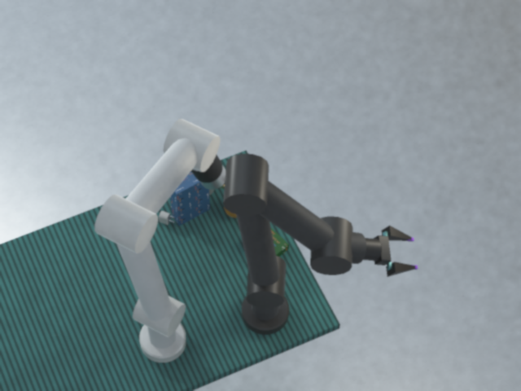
How far does the box at column 189, row 199 lie from the point of view of this shot?
(A) 2.0 m (B) 5.6 m (C) 1.2 m (D) 3.3 m
(D) 3.3 m

From the camera's point of view, which is nearer: the spot at pixel column 204, row 257 or the spot at pixel column 496, row 159?
(A) the spot at pixel column 496, row 159 (B) the spot at pixel column 204, row 257
(B) the spot at pixel column 204, row 257

does the spot at pixel column 432, row 322 sit closer to the lens than the spot at pixel column 242, row 199 does
(A) Yes (B) No
(B) No

Give an estimate of the distance between the box at column 189, row 199 and the spot at pixel column 37, row 278.
(A) 0.1 m (B) 0.2 m (C) 0.4 m (D) 0.8 m
(C) 0.4 m

